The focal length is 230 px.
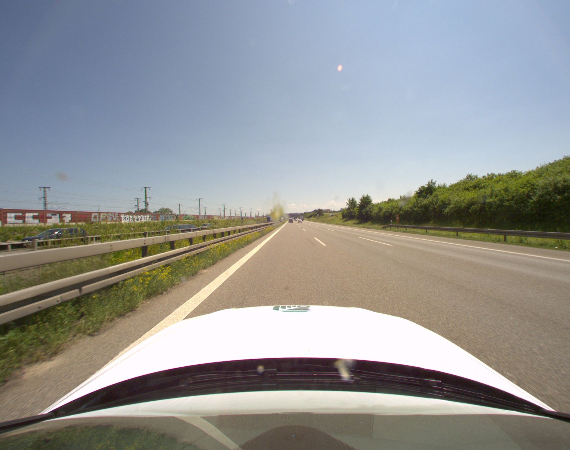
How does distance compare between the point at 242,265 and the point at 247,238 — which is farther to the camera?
the point at 247,238

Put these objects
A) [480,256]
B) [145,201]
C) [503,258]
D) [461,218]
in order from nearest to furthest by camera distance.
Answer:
[503,258]
[480,256]
[461,218]
[145,201]

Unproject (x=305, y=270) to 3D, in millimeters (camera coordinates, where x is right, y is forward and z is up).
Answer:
(594, 6800, -1338)

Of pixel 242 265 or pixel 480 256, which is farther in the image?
pixel 480 256

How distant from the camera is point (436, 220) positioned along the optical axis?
3507 centimetres

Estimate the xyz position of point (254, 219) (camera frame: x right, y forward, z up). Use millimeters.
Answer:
(-3963, 29340, 683)

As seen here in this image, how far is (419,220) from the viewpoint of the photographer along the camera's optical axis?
38.9 metres

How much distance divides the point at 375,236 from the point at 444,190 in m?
28.4

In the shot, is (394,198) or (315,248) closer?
(315,248)

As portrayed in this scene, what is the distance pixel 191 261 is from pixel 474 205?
3101 cm

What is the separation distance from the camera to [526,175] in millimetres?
23273

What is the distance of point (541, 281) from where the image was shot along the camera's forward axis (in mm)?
5292

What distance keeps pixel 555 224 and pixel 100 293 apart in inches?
1160

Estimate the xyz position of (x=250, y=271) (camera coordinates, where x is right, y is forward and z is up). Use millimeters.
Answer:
(-1039, 6836, -1345)

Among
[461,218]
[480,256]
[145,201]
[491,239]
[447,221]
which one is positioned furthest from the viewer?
[145,201]

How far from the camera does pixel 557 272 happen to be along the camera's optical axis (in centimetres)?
610

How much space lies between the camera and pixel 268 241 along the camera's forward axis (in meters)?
16.5

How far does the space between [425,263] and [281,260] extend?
15.9 ft

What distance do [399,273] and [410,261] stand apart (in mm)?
2123

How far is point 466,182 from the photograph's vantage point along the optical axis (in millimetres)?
36501

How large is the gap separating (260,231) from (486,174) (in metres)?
35.5

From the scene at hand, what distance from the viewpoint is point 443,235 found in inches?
741

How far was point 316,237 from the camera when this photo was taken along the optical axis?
19.3 m
